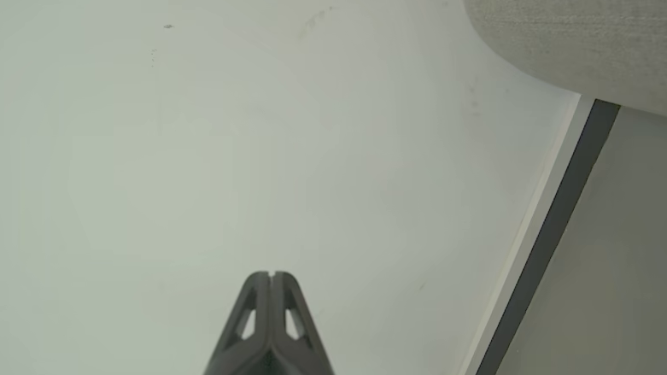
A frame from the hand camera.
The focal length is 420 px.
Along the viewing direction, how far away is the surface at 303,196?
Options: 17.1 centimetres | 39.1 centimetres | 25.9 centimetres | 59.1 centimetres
59.1 centimetres
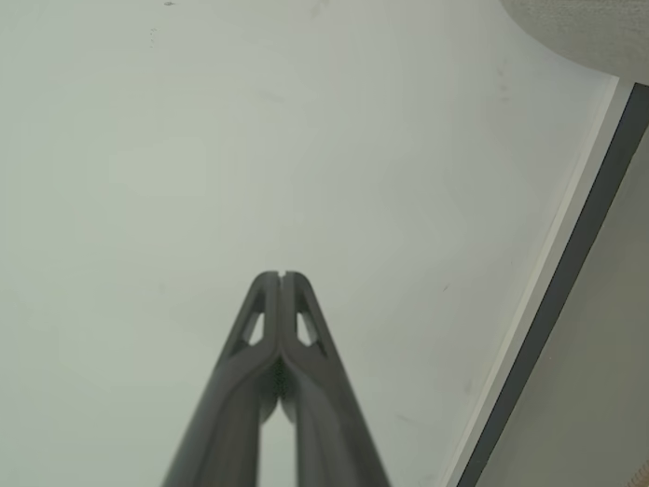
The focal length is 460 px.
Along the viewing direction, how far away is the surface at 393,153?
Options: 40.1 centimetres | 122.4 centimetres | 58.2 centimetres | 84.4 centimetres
58.2 centimetres
